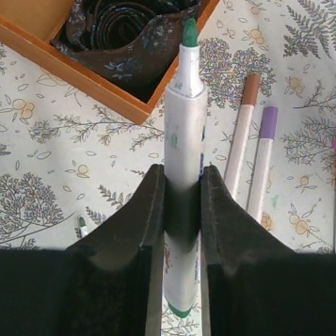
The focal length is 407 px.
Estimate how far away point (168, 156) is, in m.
0.122
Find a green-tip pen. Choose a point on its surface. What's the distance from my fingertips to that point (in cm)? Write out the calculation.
Where the fingertips would meet: at (183, 173), depth ≈ 14.9 cm
Green-tip pen: at (185, 112), depth ≈ 11.2 cm
Forward = object depth - fingertip depth = 11.2 - 14.9 = -3.7 cm
Right of the fingertips ≈ 0.1 cm
Down from the fingertips ≈ -2.2 cm
Total distance = sqrt(forward^2 + right^2 + down^2) = sqrt((-3.7)^2 + 0.1^2 + (-2.2)^2) = 4.3 cm
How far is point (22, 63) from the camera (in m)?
0.326
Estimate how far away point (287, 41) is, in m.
0.397
